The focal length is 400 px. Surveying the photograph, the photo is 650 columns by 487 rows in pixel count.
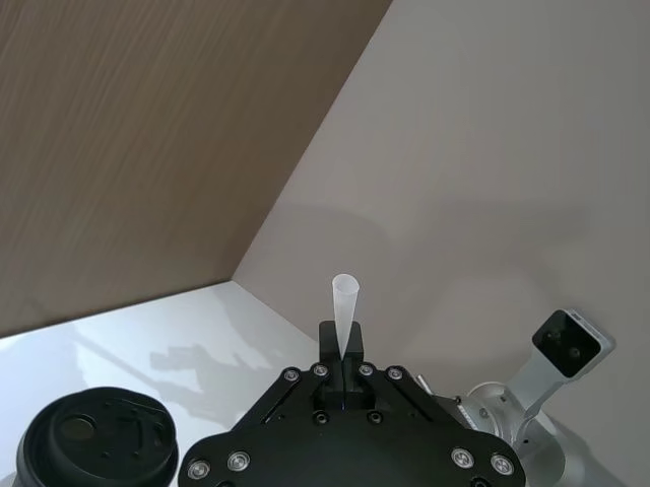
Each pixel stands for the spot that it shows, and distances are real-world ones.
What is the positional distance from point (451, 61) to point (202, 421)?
660mm

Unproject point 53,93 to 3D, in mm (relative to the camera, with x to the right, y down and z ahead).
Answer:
(-204, -107, 295)

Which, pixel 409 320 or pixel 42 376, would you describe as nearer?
pixel 42 376

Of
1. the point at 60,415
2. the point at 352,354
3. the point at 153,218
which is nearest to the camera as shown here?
the point at 352,354

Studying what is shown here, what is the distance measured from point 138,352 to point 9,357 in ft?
0.434

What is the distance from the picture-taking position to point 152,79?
369 millimetres

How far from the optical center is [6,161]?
0.293m

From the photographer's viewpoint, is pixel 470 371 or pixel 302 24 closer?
pixel 302 24

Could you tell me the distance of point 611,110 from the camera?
60.9cm

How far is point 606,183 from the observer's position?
0.620m

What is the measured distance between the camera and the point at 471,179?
2.250 feet

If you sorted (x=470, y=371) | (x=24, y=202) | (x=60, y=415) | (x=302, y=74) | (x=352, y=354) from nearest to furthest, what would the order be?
1. (x=352, y=354)
2. (x=60, y=415)
3. (x=24, y=202)
4. (x=302, y=74)
5. (x=470, y=371)

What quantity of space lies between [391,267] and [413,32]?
0.419m

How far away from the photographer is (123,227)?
1.494 ft

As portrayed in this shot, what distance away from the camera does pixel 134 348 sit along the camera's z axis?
1.580 feet

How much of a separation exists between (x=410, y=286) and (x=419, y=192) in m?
0.174

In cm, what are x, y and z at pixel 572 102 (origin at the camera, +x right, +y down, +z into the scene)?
(38.7, -21.2, 62.5)

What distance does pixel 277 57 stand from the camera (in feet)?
1.720

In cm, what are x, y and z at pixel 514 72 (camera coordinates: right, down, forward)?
(30.7, -27.0, 64.8)

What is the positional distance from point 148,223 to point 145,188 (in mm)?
63

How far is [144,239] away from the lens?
1.662 feet

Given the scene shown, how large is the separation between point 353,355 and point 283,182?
648mm
